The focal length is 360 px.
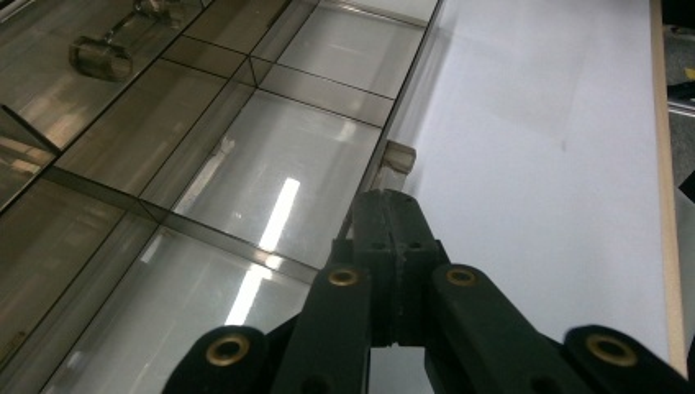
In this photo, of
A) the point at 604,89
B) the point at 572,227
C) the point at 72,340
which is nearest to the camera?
the point at 72,340

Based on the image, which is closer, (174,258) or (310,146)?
(174,258)

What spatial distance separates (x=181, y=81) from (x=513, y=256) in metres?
0.16

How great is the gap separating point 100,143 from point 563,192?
0.19 meters

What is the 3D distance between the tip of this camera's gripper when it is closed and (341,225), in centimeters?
1.9

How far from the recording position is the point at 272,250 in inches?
4.91

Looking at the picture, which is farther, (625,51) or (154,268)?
(625,51)

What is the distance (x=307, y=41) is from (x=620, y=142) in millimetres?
152

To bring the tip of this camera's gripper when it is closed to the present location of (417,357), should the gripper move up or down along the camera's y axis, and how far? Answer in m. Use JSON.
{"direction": "down", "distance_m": 0.039}

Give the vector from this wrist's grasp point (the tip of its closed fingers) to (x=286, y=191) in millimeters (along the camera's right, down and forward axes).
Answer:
(-33, -10, 23)

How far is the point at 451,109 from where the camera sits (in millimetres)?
161

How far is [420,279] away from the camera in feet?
0.22

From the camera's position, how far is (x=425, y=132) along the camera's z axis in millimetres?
154

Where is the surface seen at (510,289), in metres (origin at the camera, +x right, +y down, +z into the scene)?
(0.056, 0.032, 0.121)

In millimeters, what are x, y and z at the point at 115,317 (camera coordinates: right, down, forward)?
(-74, 38, 112)

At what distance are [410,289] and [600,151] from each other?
0.13 meters

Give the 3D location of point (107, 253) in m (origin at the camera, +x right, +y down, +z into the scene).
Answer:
(-0.083, 0.019, 0.122)

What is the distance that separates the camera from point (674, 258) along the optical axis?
0.421 feet

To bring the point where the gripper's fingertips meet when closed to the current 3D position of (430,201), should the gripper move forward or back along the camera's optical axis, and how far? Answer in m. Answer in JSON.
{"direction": "forward", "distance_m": 0.024}

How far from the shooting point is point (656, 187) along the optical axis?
0.472ft

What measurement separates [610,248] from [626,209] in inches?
0.82

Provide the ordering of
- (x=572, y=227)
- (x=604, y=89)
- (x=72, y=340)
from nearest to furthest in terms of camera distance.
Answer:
(x=72, y=340), (x=572, y=227), (x=604, y=89)

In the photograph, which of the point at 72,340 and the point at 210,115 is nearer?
the point at 72,340

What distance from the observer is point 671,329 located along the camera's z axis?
0.12 metres

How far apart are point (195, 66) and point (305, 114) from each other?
0.06 metres

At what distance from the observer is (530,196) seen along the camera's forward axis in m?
0.14

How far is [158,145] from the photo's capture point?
0.474 ft
